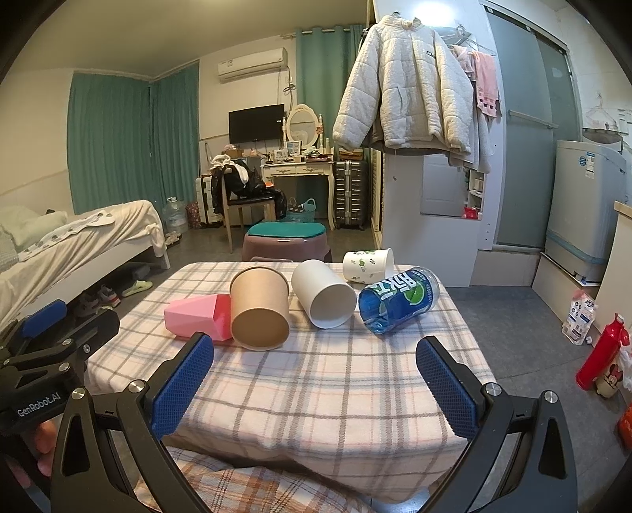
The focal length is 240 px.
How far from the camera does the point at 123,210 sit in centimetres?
127.9

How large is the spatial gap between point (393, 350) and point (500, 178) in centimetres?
139.4

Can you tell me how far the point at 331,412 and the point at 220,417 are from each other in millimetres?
114

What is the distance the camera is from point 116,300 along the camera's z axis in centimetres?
122.8

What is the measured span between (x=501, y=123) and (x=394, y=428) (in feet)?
5.175

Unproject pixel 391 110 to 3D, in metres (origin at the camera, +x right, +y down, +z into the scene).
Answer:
(0.318, -0.648, 0.840)

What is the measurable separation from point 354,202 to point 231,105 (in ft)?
6.606

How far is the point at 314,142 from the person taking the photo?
8.129 ft

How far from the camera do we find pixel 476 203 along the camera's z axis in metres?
1.246

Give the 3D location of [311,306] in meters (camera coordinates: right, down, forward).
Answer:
(-0.005, 0.053, 0.314)

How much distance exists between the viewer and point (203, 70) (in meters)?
2.289

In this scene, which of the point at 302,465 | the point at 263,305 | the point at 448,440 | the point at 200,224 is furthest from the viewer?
the point at 200,224

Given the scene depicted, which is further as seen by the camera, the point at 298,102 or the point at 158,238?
the point at 298,102

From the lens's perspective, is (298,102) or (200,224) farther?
(200,224)

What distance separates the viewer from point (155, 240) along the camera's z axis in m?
1.541

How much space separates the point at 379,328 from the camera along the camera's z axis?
305 mm

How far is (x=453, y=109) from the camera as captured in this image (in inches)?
29.72
